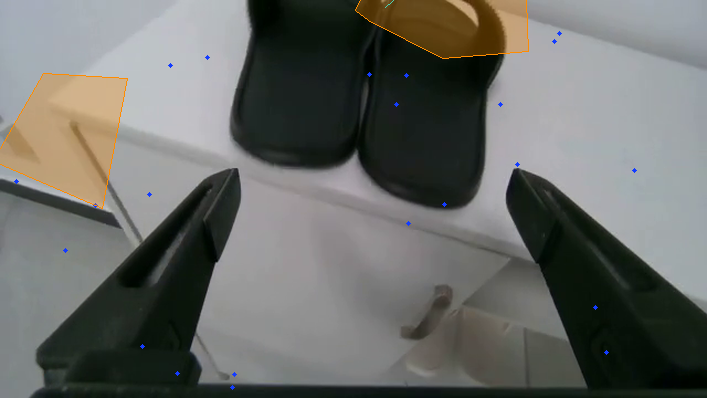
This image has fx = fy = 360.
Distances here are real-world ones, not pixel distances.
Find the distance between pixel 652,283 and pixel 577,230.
19 mm

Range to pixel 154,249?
82 mm

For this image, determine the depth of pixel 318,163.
212 mm

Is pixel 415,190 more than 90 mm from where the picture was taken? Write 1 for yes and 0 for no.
1

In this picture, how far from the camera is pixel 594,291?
81 mm

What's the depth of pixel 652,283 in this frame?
76 mm

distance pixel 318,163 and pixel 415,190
58 mm

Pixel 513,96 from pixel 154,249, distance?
288 mm

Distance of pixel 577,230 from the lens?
92 mm

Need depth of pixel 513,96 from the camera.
291 mm

